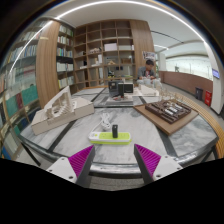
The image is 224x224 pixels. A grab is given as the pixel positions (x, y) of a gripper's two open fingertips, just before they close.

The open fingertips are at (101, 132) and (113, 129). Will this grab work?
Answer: No

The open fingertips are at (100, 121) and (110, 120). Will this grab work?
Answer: Yes

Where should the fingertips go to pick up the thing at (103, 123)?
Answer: [[100, 121], [110, 121]]

